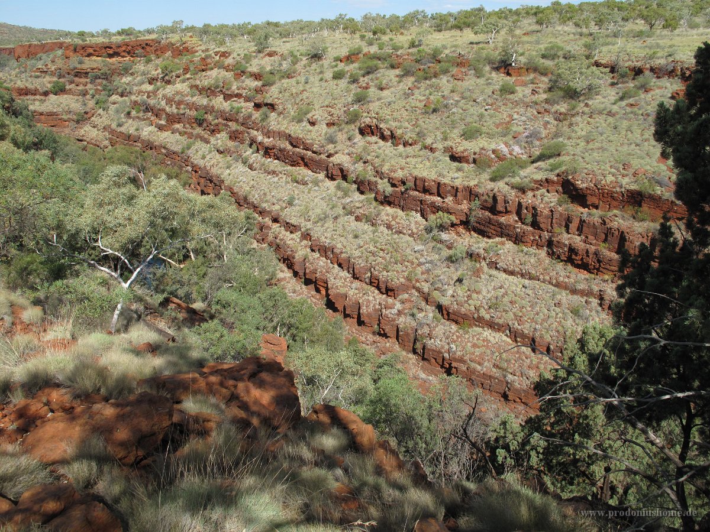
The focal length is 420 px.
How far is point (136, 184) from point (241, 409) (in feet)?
107

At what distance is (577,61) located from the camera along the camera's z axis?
893 inches

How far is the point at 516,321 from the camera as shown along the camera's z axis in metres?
15.3

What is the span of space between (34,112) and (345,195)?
37.8m

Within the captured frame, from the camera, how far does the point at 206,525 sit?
2.74 metres

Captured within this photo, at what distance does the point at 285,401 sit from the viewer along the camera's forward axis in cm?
520

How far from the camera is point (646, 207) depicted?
15.2 metres

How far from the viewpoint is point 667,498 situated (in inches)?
262

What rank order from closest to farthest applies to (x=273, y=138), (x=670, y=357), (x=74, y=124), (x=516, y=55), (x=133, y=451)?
1. (x=133, y=451)
2. (x=670, y=357)
3. (x=516, y=55)
4. (x=273, y=138)
5. (x=74, y=124)

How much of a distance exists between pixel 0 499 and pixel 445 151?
2112cm

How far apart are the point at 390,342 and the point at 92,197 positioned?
11.5 metres

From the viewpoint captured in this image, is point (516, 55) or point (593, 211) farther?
point (516, 55)

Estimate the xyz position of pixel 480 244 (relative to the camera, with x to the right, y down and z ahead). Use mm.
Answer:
(5342, -918, 18000)

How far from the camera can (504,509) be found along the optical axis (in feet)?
11.5

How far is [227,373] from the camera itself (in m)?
5.72

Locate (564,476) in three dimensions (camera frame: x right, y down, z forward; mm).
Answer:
(4262, 4274, 8609)

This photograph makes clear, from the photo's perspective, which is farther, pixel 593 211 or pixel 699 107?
pixel 593 211

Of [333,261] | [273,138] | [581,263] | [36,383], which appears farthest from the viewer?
[273,138]

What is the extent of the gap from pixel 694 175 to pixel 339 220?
57.7 ft

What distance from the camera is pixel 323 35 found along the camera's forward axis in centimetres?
4375

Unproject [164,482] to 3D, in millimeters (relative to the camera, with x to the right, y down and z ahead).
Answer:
(-1470, 1666, 3264)

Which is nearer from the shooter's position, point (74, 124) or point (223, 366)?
point (223, 366)

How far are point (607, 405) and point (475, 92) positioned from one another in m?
21.2
